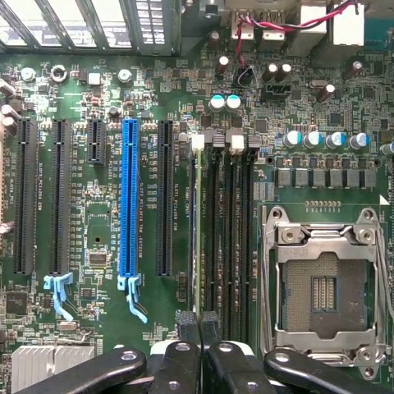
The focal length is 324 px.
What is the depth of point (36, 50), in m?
0.194
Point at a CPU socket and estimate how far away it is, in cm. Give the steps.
Location: (326, 283)
Endpoints: (261, 291), (390, 294)
Span in pixels = sqrt((390 - 261)^2 + (294 - 291)^2) = 129 px
Physical span ≈ 7.7 cm
Distance from the camera = focal length * physical span / span in pixels = 324 * 7.7 / 129 = 19.3 cm
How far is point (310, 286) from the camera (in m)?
0.192
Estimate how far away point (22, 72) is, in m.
0.195
